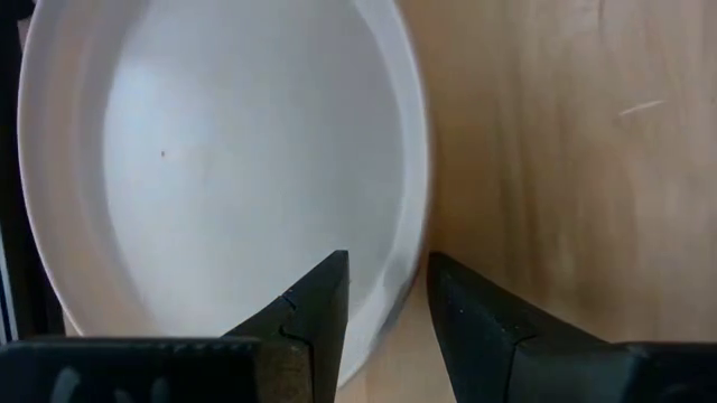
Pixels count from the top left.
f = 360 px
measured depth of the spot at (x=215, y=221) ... 14.5 centimetres.
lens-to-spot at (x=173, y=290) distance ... 16.0 centimetres.
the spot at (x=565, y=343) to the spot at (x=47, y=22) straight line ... 23.5 centimetres.
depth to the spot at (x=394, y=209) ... 10.9 centimetres.
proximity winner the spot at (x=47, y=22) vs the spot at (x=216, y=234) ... The spot at (x=216, y=234).
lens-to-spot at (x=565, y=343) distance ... 5.7 centimetres.
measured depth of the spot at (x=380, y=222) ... 11.1 centimetres.
